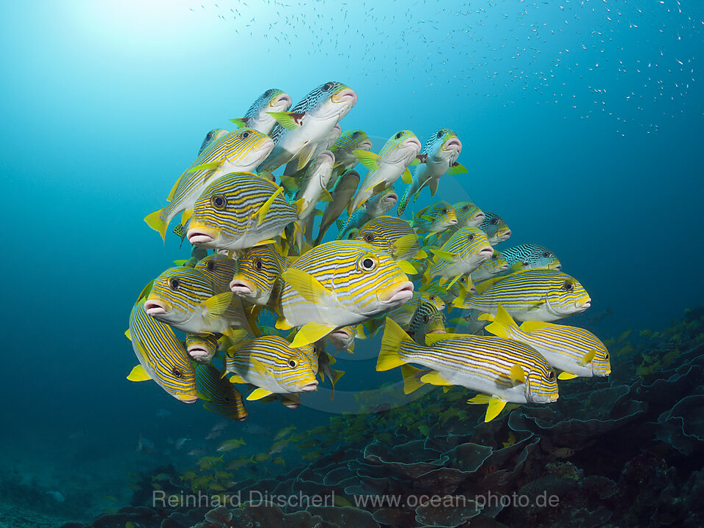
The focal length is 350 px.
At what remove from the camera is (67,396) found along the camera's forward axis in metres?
45.4

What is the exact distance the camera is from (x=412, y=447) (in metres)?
4.37

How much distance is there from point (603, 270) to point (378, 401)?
88773 millimetres

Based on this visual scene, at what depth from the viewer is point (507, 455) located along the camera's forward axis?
3861 millimetres

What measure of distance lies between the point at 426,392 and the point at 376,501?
4798 millimetres

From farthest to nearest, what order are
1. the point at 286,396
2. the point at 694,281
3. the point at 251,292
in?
the point at 694,281, the point at 286,396, the point at 251,292

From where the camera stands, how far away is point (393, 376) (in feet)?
65.2

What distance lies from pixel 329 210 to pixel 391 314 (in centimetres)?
109

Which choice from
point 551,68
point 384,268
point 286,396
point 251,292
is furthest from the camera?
point 551,68

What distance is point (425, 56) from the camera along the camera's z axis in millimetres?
52175

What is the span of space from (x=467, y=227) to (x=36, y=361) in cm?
7377

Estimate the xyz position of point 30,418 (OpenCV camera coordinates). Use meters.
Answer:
(-35.74, 17.18, 39.20)

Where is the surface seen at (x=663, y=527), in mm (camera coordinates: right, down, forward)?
(3502, 2966, 3885)

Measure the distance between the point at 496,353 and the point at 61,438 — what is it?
121 feet

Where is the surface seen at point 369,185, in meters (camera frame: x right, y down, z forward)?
(0.13, -0.57, 2.56)

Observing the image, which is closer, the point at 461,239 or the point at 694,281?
the point at 461,239

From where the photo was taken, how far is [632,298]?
2462 inches

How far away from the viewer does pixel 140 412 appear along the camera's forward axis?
3353 cm

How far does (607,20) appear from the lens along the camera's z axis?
1927 inches

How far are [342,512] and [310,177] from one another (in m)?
3.20

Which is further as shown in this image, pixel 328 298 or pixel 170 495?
pixel 170 495

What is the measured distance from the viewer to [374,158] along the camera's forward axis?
2465 millimetres
